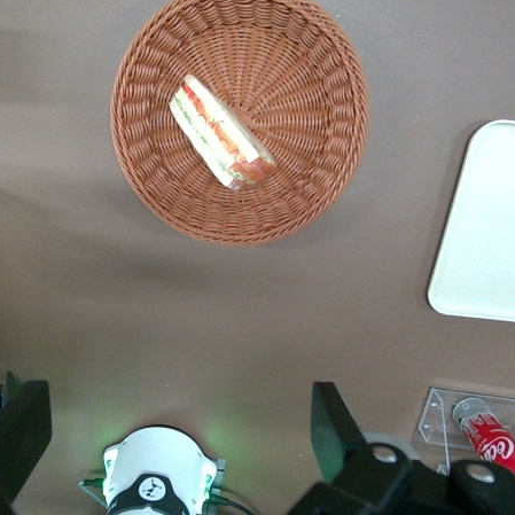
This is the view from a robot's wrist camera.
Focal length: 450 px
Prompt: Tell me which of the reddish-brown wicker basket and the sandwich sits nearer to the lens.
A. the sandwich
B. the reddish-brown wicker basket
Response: A

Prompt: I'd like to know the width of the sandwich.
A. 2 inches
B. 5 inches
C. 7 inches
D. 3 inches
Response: A

